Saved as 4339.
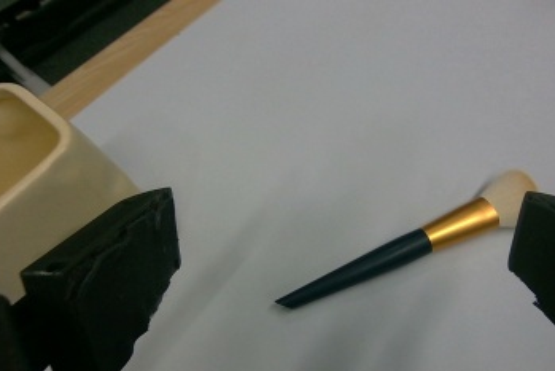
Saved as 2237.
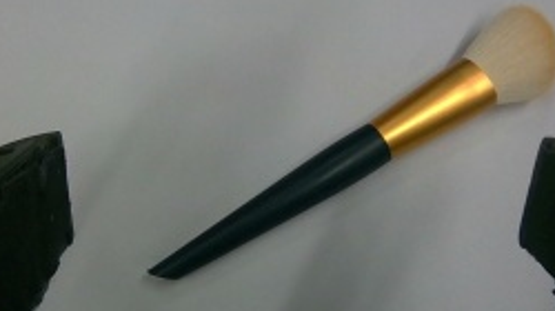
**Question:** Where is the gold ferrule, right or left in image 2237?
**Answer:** Right

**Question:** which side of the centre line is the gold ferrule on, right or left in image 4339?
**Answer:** Right

